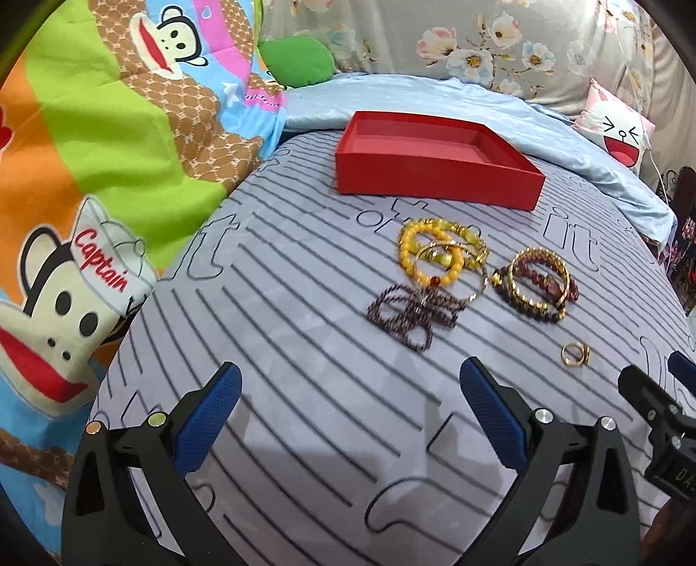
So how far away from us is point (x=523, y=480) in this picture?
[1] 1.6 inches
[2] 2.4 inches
[1] 1.6 inches
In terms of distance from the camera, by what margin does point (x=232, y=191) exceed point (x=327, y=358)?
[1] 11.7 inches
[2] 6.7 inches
[2] 6.7 inches
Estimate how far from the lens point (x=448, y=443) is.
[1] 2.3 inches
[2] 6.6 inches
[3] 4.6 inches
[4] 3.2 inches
[3] 4.6 inches
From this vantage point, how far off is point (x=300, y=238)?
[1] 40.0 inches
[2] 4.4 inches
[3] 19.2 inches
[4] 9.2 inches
[4] 9.2 inches
